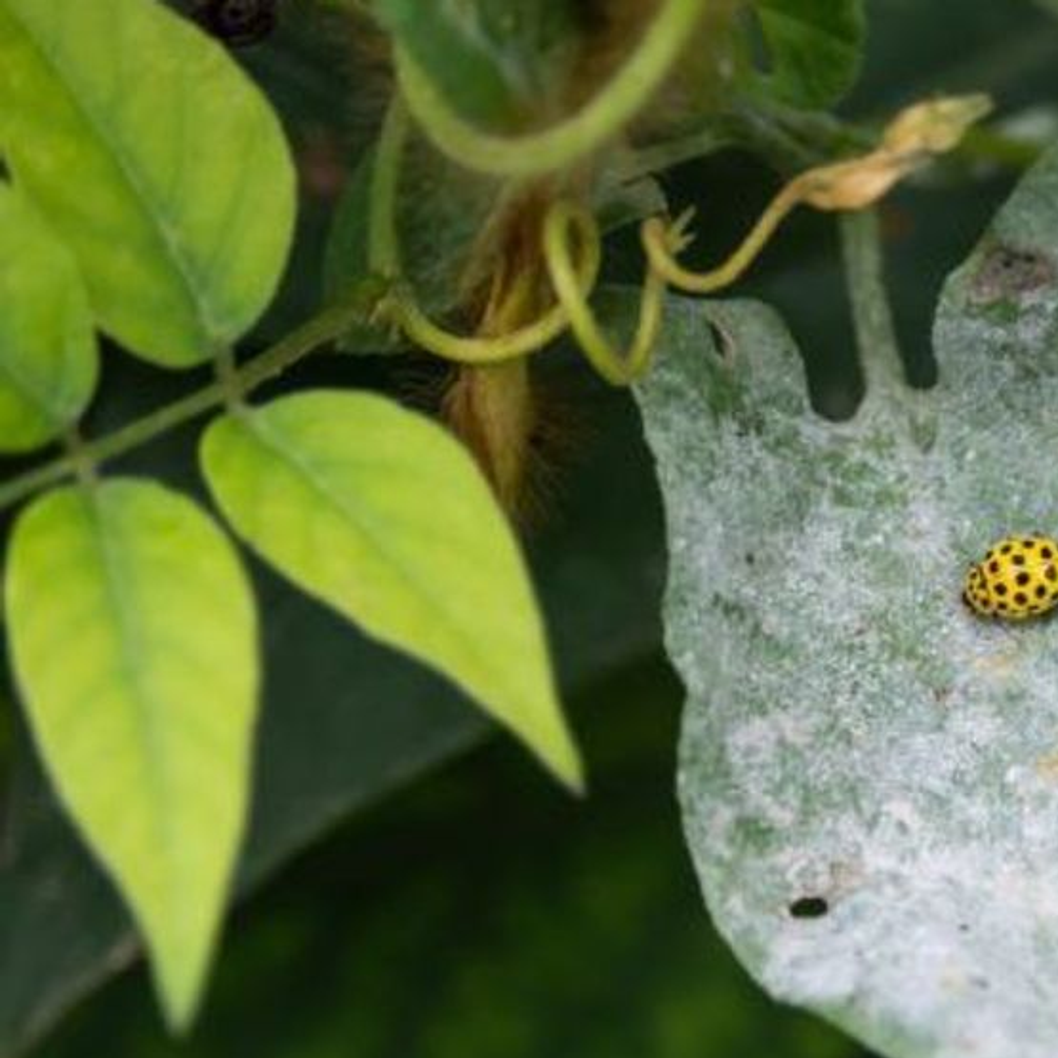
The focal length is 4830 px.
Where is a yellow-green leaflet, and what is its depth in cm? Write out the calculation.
Position in the image: (397, 546)
Endpoints: (244, 410), (580, 757)
Apparent size = sqrt((580 - 244)^2 + (757 - 410)^2) = 483 px
Actual size ≈ 1.5 cm
Depth = focal length * actual size / apparent size = 4830 * 1.5 / 483 = 15.0 cm
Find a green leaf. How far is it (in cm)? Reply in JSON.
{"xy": [1055, 742], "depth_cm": 16.5}
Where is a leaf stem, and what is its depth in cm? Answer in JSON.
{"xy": [872, 302], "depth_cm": 17.9}
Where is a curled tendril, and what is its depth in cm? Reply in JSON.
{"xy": [517, 336], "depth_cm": 16.2}
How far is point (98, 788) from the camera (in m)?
0.140
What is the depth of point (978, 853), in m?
0.162
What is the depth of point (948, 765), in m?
0.164
